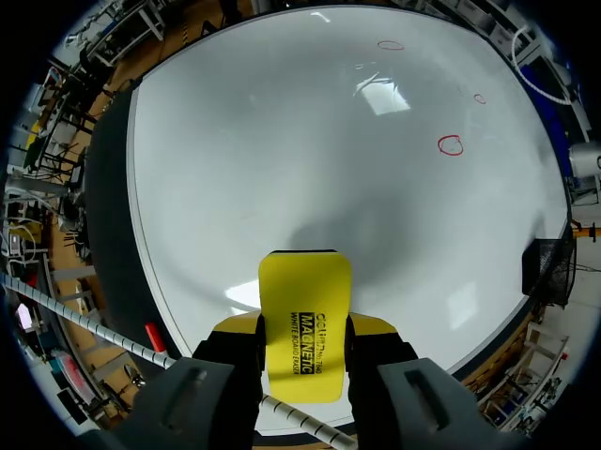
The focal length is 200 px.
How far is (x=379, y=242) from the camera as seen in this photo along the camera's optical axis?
15.7cm

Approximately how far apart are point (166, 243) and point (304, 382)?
17.3cm

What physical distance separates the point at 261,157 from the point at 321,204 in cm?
6.6

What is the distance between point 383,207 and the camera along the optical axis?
15.8 cm

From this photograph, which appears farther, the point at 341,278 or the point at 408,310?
the point at 408,310

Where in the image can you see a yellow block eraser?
[304,291]

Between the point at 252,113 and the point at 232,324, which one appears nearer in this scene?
the point at 232,324

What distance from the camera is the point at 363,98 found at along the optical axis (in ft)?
0.53

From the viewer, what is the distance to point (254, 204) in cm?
16.0

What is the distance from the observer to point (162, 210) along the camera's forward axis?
0.16 m

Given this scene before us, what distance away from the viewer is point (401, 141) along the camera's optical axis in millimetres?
159

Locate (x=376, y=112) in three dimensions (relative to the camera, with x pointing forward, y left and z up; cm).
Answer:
(16.0, -6.9, 11.5)

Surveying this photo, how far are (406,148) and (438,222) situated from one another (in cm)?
7.6

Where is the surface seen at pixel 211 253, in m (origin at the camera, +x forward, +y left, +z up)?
(0.161, 0.083, -0.021)

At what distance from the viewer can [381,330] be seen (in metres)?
0.08

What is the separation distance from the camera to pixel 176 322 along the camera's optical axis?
0.16 m

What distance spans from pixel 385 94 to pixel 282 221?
17.1cm
